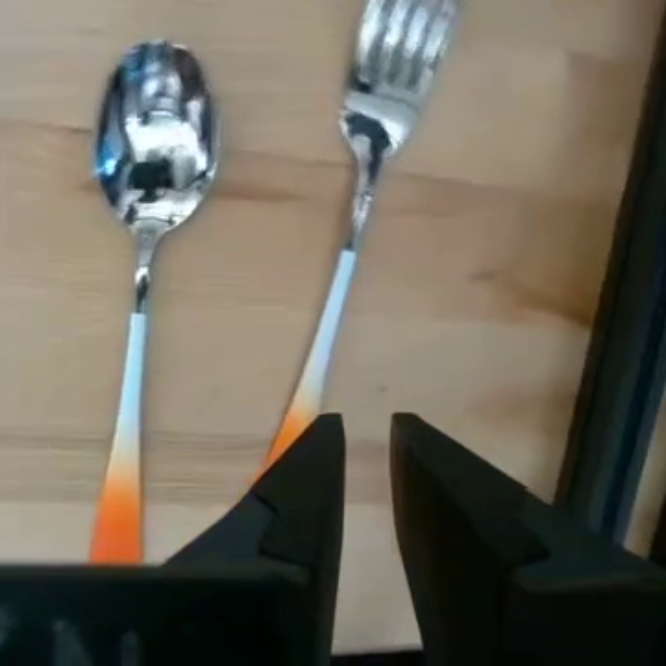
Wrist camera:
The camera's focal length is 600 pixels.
In a photo editor, should I drag the spoon at (156, 147) right or left to bring it horizontally closer to the fork at (385, 119)?
Answer:
right
In the picture, if the fork at (385, 119) slid a little to the left, would the sideways gap between the fork at (385, 119) and the spoon at (156, 147) widen?
Answer:
no
